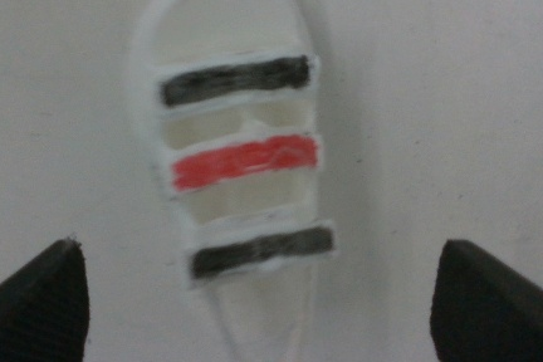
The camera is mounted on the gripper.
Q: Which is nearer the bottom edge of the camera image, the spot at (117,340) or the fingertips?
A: The spot at (117,340).
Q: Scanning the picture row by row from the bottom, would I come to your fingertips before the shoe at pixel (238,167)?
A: Yes.
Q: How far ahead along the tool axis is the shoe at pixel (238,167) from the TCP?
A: Roughly 1.2 inches.
